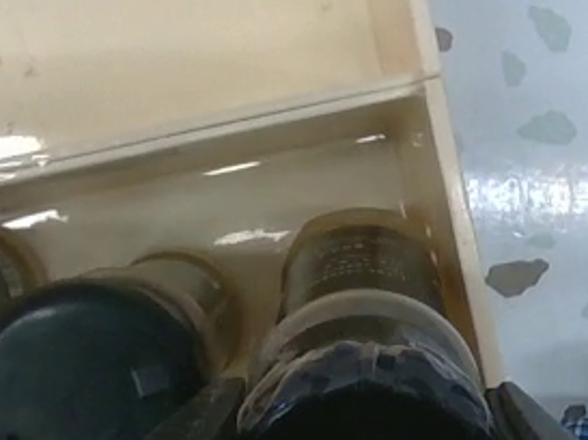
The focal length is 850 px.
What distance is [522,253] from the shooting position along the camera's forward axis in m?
0.251

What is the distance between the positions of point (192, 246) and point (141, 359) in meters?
0.108

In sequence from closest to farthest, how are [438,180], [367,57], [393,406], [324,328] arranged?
[393,406] → [324,328] → [438,180] → [367,57]

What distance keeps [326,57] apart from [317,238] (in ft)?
0.239

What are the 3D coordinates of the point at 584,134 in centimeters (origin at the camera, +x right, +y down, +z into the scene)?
(8.7, -2.5, 25.0)

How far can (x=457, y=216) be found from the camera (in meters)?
0.176

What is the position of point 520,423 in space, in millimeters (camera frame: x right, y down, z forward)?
(32, 29, 116)

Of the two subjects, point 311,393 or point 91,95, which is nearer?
point 311,393

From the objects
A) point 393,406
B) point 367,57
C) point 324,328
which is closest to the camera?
point 393,406

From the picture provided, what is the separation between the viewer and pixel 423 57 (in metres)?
0.175

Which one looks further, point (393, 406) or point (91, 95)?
point (91, 95)

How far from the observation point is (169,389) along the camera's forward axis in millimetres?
147

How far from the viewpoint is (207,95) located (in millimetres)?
252

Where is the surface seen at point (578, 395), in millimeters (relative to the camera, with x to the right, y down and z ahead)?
(88, 54, 252)

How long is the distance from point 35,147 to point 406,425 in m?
0.175

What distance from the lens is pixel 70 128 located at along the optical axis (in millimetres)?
253

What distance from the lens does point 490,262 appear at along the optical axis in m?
0.252

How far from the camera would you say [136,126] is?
0.253 m

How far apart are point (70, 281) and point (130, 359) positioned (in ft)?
0.056

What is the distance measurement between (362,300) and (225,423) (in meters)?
0.033

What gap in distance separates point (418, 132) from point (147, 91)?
0.092m

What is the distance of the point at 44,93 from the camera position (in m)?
0.252
